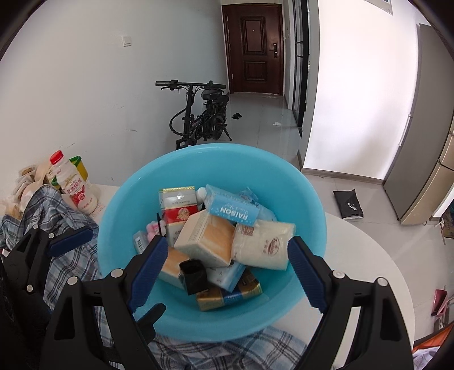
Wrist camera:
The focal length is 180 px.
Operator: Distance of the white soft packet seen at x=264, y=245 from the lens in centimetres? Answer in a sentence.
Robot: It's roughly 20.0 cm from the lens.
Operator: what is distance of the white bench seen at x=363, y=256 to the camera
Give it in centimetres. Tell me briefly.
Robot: About 24.2 cm from the camera.
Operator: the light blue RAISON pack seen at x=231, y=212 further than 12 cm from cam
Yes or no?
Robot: Yes.
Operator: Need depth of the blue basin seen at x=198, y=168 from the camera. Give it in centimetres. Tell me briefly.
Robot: Roughly 32.0 cm from the viewpoint.
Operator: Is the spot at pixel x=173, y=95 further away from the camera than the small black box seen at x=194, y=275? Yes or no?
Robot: Yes.
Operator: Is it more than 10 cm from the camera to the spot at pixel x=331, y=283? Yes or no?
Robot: No.
